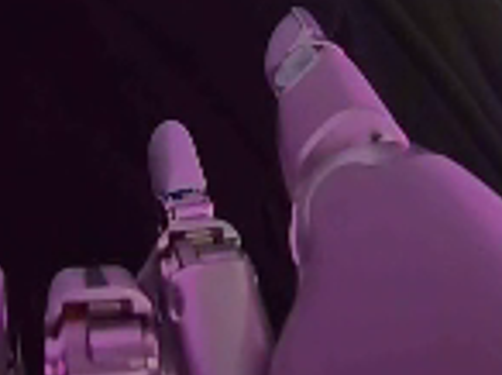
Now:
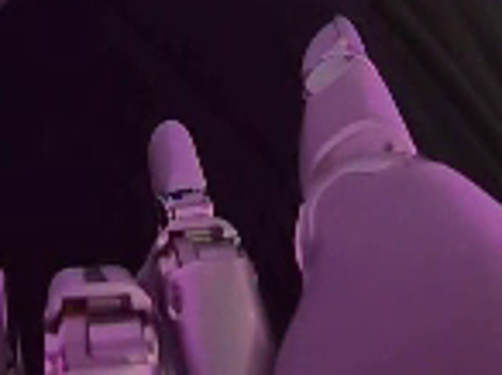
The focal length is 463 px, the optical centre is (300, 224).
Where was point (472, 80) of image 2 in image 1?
[460, 75]
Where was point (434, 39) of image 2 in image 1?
[423, 32]
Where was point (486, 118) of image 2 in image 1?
[473, 113]
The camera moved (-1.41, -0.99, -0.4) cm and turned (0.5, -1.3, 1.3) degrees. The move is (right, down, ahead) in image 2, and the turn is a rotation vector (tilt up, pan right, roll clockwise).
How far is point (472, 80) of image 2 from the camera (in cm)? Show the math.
In image 1: (460, 75)
Lens distortion: too large to triangulate
Estimated depth ≈ 118.4 cm
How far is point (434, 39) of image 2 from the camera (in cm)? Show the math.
In image 1: (423, 32)
Lens distortion: too large to triangulate
Estimated depth ≈ 113.7 cm
